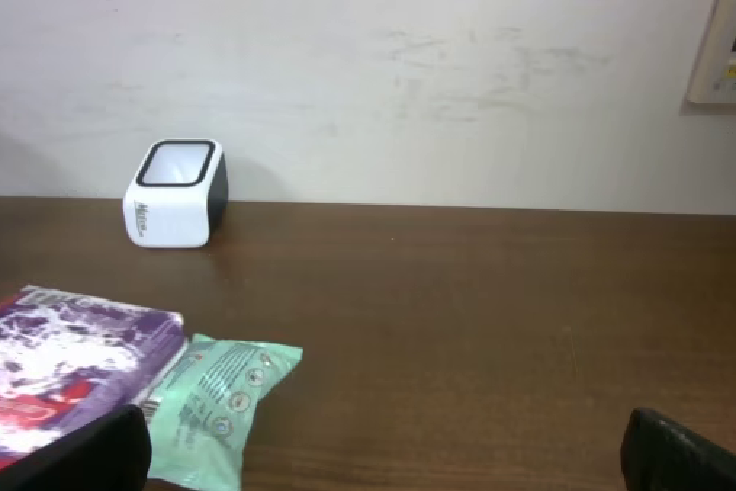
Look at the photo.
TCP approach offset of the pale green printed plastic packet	13.2 centimeters
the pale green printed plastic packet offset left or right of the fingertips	left: 10.2 centimeters
